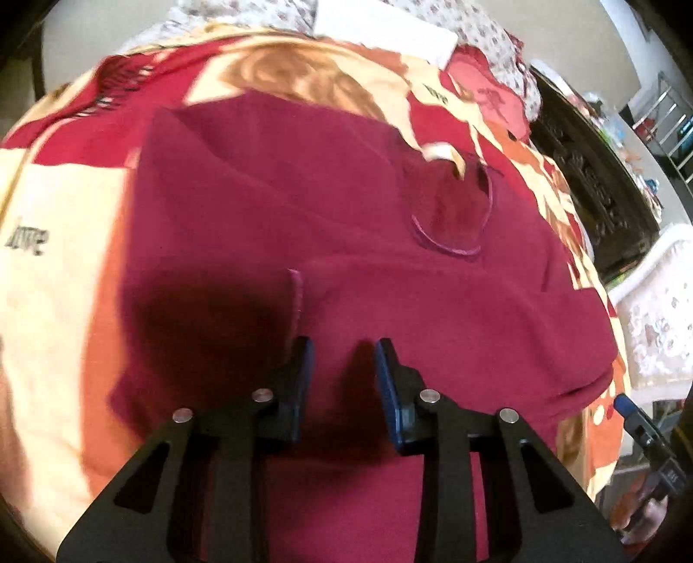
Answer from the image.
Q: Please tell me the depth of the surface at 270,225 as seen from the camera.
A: Its depth is about 12.3 cm.
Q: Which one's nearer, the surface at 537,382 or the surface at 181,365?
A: the surface at 181,365
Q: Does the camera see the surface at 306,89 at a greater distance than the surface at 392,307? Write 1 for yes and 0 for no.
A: 1
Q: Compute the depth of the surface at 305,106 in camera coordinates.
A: Maybe 14.4 cm.
